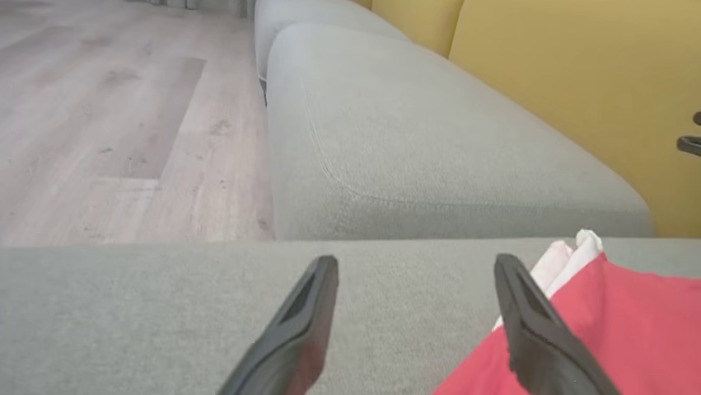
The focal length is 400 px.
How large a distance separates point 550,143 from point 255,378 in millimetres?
723

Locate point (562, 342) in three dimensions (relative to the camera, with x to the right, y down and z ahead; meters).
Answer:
(0.039, 0.027, 0.068)

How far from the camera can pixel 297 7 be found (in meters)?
1.639

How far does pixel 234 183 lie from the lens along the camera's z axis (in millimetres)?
1088

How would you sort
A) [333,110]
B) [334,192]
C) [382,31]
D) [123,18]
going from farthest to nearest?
[123,18], [382,31], [333,110], [334,192]

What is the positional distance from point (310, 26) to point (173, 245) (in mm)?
1106

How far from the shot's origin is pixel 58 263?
25.5 cm

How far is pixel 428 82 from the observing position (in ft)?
2.790

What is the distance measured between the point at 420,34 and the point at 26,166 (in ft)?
4.392

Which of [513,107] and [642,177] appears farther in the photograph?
[513,107]

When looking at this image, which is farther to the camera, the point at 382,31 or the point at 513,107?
the point at 382,31

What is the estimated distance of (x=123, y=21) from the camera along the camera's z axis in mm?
2422

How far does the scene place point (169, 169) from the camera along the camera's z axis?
1.101 metres

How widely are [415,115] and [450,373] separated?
50.2 centimetres

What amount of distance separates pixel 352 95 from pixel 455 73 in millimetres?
483

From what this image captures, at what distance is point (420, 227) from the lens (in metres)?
0.469

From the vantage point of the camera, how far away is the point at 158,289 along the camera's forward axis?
24.0 centimetres

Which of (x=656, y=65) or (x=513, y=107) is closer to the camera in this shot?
(x=656, y=65)

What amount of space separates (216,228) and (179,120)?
60.6 cm

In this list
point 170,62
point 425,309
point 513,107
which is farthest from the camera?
point 170,62

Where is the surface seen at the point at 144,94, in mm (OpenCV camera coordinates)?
(-697, -348, 1525)

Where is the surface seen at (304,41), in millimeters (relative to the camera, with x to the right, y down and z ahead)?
(-111, -390, 1082)

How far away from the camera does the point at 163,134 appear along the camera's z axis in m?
1.273
